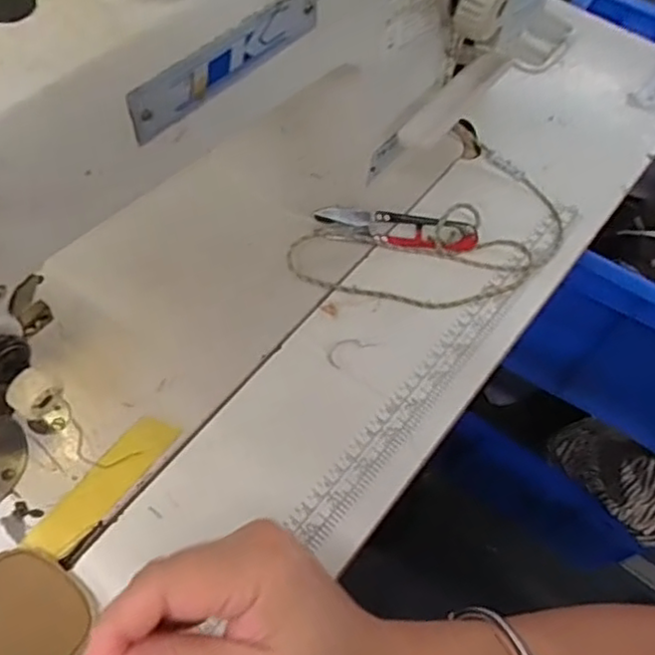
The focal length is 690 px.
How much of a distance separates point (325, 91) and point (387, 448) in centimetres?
20.8

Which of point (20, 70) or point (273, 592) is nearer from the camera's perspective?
point (20, 70)

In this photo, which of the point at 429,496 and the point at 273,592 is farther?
the point at 429,496

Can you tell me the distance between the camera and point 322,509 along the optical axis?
378mm

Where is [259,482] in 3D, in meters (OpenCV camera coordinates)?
(-0.039, 0.087, 0.381)

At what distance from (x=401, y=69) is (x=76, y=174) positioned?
246 mm

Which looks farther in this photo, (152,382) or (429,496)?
(429,496)

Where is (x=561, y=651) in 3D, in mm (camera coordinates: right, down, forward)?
(105, 147, 316)

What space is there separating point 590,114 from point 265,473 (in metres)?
0.389

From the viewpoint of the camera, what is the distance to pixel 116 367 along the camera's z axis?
1.338 ft

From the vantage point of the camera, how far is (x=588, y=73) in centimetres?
58.4

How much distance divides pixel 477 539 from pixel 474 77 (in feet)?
2.574

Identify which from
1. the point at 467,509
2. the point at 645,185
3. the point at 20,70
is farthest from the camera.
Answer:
the point at 467,509

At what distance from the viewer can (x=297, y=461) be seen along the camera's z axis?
0.390 metres

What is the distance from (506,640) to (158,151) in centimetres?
26.0

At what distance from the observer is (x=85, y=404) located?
39.3 centimetres

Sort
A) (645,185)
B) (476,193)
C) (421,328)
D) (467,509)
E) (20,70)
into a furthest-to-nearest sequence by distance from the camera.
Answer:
(467,509)
(645,185)
(476,193)
(421,328)
(20,70)

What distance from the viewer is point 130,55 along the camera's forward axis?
243mm

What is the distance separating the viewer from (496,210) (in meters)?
0.503

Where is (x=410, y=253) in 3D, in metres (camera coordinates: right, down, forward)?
(0.055, -0.050, 0.473)

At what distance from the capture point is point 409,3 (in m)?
0.377

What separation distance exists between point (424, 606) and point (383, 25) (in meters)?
0.420

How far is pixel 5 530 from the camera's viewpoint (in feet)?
1.146
